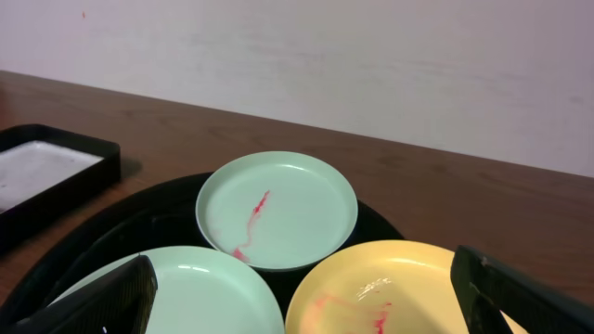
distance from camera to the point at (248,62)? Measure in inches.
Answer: 23.1 in.
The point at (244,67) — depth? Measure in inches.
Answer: 23.4 in.
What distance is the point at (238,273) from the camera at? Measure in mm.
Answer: 275 mm.
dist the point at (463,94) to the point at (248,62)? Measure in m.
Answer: 0.393 m.
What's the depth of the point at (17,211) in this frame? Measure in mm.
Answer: 296 mm.
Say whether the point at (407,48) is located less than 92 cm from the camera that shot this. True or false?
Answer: True.
